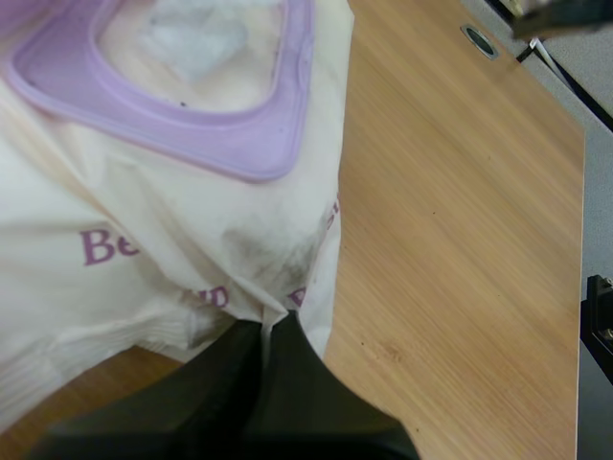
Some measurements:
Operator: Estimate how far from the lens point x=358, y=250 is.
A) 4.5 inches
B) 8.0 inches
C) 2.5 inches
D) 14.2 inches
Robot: B) 8.0 inches
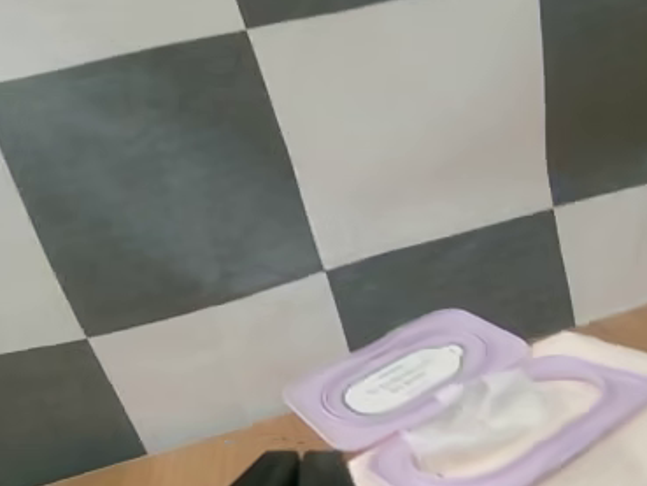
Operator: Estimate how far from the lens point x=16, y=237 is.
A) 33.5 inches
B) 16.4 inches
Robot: B) 16.4 inches
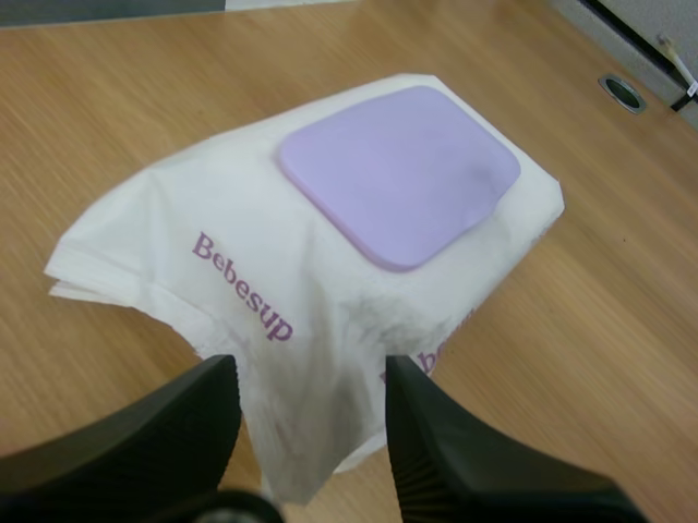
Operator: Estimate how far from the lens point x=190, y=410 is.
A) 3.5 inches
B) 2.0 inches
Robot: A) 3.5 inches
